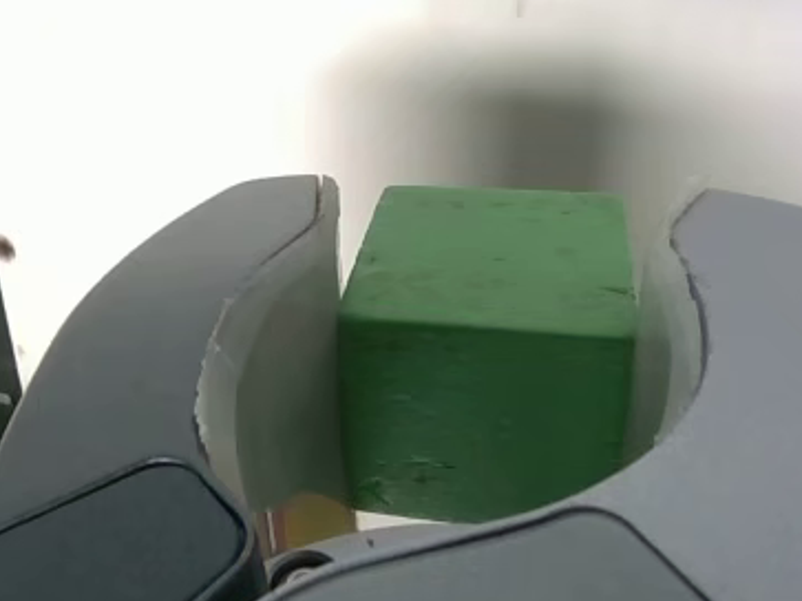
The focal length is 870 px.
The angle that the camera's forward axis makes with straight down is 36°.
